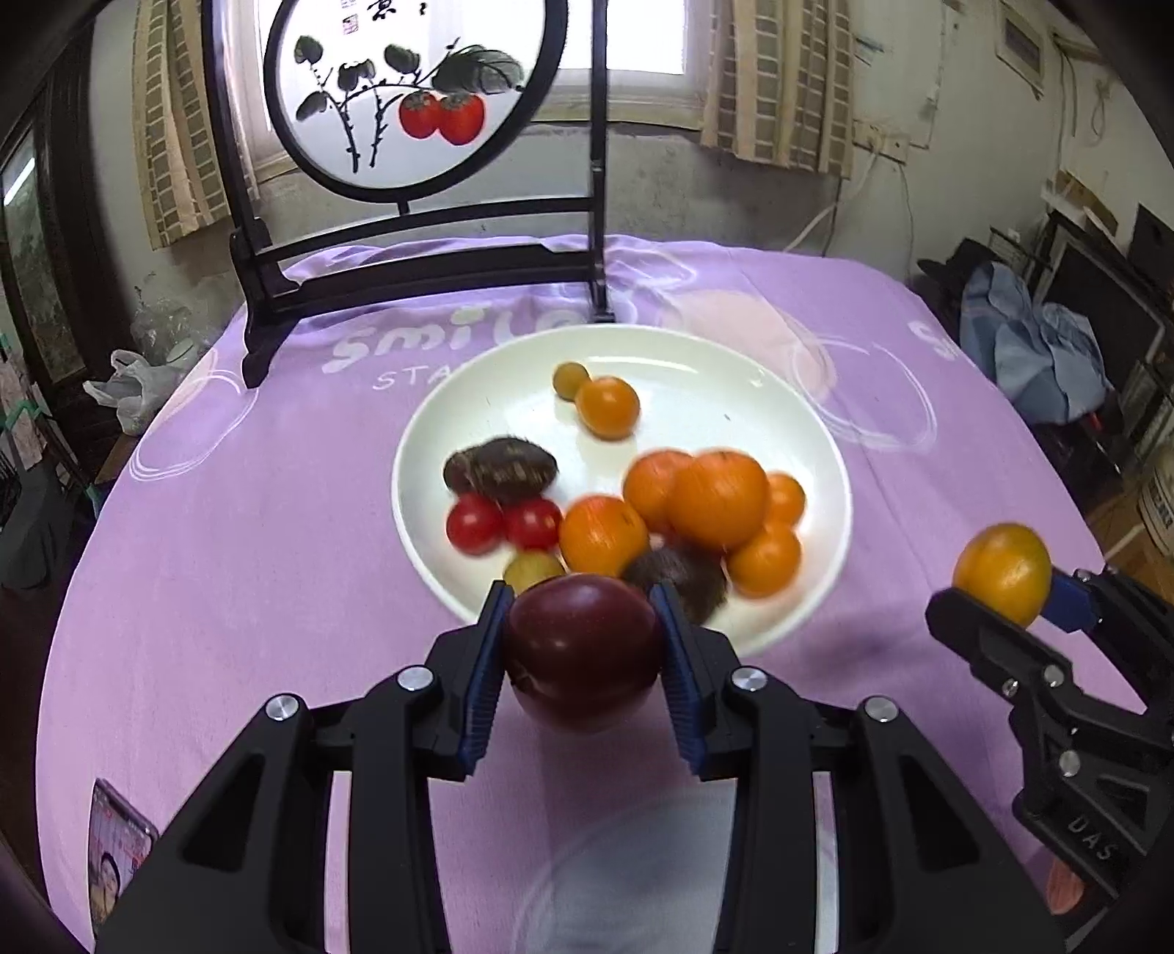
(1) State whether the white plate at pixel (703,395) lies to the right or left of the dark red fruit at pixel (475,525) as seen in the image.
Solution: right
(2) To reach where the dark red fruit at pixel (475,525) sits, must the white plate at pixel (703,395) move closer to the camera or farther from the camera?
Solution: closer
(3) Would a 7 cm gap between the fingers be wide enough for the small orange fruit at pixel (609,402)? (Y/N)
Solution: Y.
